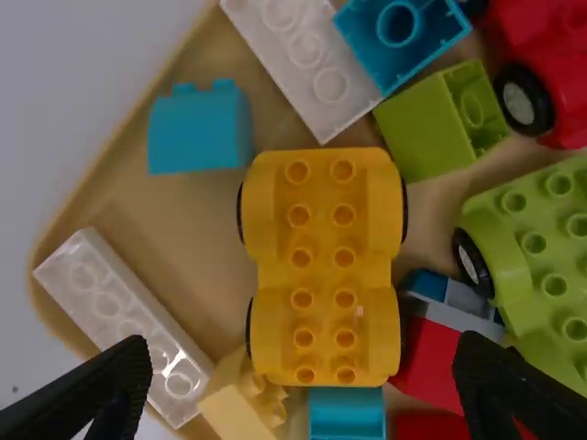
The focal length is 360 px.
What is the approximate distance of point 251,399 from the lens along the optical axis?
0.475 feet

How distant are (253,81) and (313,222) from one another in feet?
0.220

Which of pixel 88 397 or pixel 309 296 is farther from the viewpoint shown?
pixel 309 296

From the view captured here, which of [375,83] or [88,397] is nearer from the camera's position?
[88,397]

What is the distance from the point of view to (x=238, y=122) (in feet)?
0.436

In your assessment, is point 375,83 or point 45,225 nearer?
point 375,83

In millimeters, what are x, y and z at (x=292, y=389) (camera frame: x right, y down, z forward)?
(-4, 78, 169)

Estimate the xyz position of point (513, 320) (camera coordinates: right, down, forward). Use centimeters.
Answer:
(7.8, 3.6, 13.1)

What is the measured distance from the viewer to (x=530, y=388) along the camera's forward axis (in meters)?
0.064

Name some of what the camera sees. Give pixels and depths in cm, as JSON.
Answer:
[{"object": "blue block", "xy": [200, 131], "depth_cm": 13.1}, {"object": "green block", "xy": [440, 124], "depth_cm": 12.1}, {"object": "red block", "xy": [431, 362], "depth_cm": 14.0}, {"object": "white block", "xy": [129, 321], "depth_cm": 16.3}, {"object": "teal block", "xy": [348, 413], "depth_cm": 14.9}]

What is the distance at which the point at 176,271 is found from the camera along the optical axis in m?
0.168

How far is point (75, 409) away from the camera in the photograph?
65mm

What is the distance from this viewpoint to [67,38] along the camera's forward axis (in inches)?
5.96

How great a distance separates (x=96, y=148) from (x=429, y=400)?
17.9 centimetres

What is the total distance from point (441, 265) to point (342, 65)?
3.65 inches

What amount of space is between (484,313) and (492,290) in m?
0.014

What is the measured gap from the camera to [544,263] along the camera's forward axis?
0.419ft

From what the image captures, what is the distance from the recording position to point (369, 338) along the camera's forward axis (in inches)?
5.05
